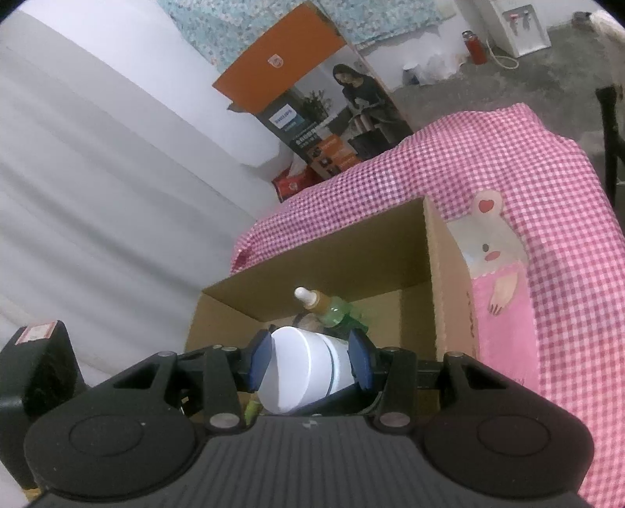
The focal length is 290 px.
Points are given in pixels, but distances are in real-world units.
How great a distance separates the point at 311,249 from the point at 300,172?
3.771 feet

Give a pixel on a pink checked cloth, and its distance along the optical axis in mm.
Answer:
(527, 164), 234 mm

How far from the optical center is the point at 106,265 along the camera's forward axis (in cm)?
100.3

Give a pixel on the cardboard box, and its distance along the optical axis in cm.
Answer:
(441, 274), 15.7 cm

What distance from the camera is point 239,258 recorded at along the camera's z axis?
537 mm

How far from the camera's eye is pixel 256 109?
92.1cm

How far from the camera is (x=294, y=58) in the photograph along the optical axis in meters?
0.769

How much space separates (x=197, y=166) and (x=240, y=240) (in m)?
1.000

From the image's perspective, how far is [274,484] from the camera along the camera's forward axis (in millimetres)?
40

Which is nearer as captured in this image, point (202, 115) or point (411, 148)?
point (411, 148)

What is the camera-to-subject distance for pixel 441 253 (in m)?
0.171

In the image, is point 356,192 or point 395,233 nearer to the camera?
point 395,233

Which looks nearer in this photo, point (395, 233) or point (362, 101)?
point (395, 233)

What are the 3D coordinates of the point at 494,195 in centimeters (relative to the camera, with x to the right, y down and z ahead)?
(18.5, -7.2, 24.8)

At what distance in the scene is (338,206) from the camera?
0.411 m

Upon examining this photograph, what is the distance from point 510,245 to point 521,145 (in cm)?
13.7

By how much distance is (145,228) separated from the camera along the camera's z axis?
1149mm

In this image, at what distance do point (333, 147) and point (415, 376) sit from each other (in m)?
1.105

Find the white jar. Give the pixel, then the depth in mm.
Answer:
(301, 371), 139 mm

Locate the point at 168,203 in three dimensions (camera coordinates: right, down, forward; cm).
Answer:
(-66.5, -29.9, 123.5)
